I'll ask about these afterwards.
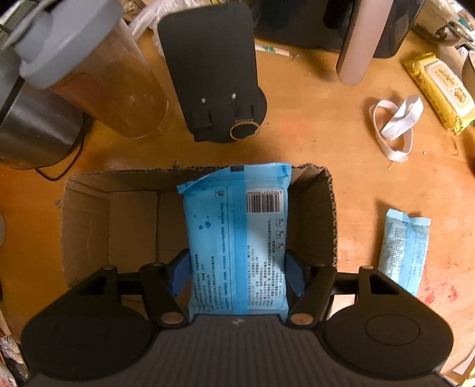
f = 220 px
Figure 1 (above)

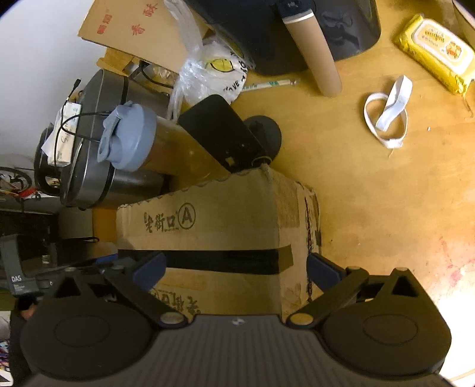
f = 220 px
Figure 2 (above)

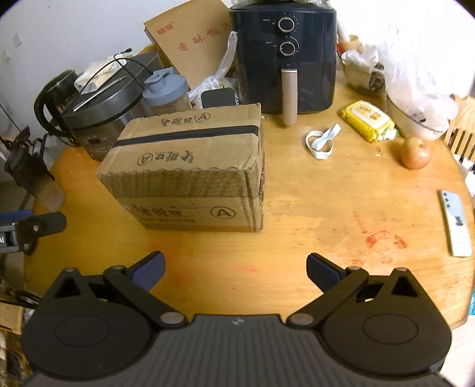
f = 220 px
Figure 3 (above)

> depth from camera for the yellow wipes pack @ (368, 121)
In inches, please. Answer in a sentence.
Measured from the camera, the yellow wipes pack @ (368, 121) is 16.5 in away.
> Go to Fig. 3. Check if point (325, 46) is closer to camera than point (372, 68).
yes
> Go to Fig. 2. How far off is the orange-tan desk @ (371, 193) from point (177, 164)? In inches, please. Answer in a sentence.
Point (177, 164) and the orange-tan desk @ (371, 193) sit about 10.2 in from each other.
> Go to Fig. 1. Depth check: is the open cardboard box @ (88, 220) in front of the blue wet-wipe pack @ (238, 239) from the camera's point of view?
no
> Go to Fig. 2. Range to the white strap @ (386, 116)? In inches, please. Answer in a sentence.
The estimated depth of the white strap @ (386, 116) from the camera is 8.3 in.
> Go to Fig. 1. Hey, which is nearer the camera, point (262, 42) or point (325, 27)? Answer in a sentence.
Between point (262, 42) and point (325, 27), the lens is nearest to point (325, 27).
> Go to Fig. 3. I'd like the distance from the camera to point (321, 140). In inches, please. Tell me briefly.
The camera sees point (321, 140) at a depth of 16.4 in.
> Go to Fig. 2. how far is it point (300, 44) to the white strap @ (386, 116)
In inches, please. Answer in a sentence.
The distance from point (300, 44) to the white strap @ (386, 116) is 5.2 in.
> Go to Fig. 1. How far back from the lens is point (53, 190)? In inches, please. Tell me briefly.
The depth of point (53, 190) is 9.1 in.
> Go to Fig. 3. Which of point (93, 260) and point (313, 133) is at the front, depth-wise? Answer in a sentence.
Of point (93, 260) and point (313, 133), the lower depth value goes to point (93, 260).
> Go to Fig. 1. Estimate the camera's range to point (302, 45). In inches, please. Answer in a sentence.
Seen from the camera, point (302, 45) lies at a depth of 8.6 in.
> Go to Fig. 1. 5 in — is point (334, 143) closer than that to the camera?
no
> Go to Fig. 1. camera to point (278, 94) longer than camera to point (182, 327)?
yes
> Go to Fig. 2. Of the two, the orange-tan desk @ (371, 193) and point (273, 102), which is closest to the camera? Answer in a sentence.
Comparing the orange-tan desk @ (371, 193) with point (273, 102), the nearer to the camera is the orange-tan desk @ (371, 193).
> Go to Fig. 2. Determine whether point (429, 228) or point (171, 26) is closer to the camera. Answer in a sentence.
Out of point (429, 228) and point (171, 26), closest to the camera is point (429, 228).
